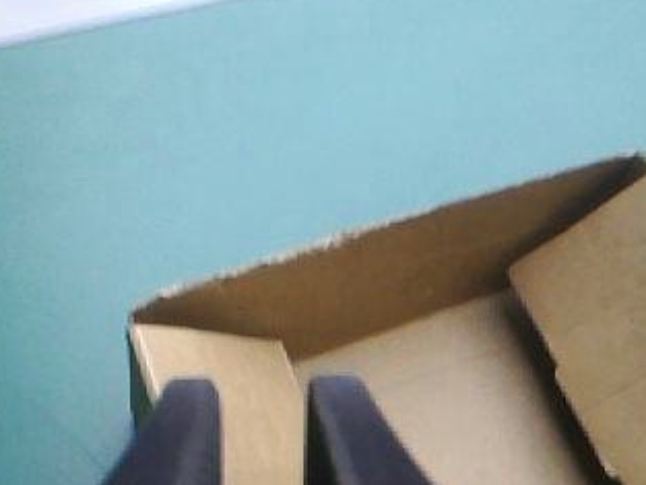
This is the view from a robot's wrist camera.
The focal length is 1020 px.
How far does the camera sit from pixel column 376, row 102?
A. 123.2 cm
B. 67.1 cm
Answer: B
What's the camera depth reading for pixel column 116, row 199?
A. 61.3 cm
B. 108.0 cm
C. 34.8 cm
Answer: A
Is pixel column 93, row 440 more distant from the camera than 40 cm?
A. No
B. Yes
Answer: B
From the camera, how far is pixel column 172, row 446?
A. 15.3 cm
B. 9.7 cm
Answer: B
In this picture, how far from the camera is pixel column 232, row 60?
A. 114.1 cm
B. 67.7 cm
Answer: B
Give me the depth of pixel column 73, row 370.
A. 11.8 cm
B. 120.5 cm
C. 55.5 cm
D. 25.6 cm
Answer: C
How much distance separates the camera from pixel column 178, row 52?
A. 315.8 cm
B. 146.2 cm
C. 682.3 cm
D. 67.7 cm
Answer: D
